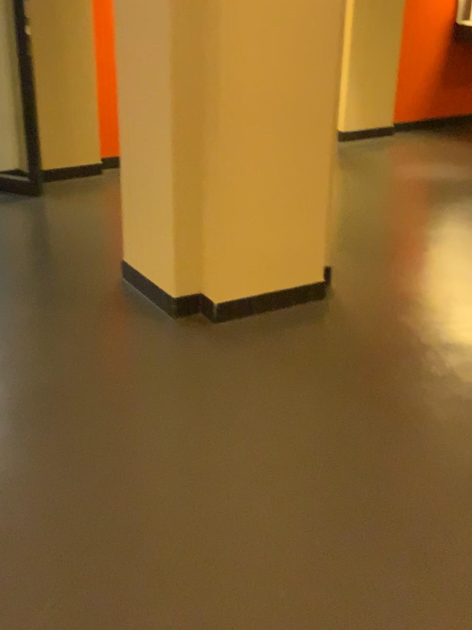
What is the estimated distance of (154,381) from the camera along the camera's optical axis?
284 cm

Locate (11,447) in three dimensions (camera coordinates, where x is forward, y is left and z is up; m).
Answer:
(2.44, 0.70, -0.41)

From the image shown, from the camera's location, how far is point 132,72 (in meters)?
3.17

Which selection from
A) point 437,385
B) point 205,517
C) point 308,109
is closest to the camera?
point 205,517

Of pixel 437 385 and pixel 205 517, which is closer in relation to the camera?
pixel 205 517

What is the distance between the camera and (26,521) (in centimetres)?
213

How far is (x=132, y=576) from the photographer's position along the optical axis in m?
1.95

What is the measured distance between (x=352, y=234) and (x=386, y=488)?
2319 millimetres

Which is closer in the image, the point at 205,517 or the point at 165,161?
the point at 205,517

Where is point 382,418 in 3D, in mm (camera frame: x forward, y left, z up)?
(2655, -484, -341)

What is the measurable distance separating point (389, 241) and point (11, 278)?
2014mm

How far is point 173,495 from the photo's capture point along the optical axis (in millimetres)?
2249

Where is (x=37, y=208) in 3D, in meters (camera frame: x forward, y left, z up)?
(4.80, 1.24, 0.66)

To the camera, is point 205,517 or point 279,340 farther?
point 279,340

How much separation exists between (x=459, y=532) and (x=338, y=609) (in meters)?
0.46

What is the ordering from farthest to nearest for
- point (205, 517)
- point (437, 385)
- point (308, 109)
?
point (308, 109)
point (437, 385)
point (205, 517)

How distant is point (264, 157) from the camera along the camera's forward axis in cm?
314

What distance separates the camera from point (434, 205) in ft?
16.4

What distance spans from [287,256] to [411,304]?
60cm

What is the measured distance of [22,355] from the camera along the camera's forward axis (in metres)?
3.00

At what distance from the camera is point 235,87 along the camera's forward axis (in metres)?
2.96

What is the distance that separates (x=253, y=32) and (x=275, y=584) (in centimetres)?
195

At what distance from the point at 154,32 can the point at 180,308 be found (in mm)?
1144
